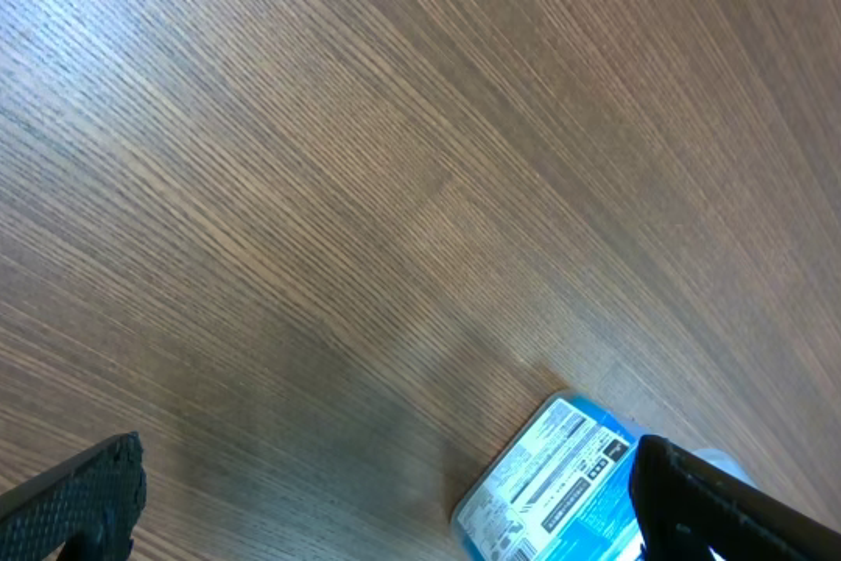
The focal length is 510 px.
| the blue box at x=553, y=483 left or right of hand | Right |
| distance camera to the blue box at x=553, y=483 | 26.6 cm |
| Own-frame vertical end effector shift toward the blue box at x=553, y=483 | Down |
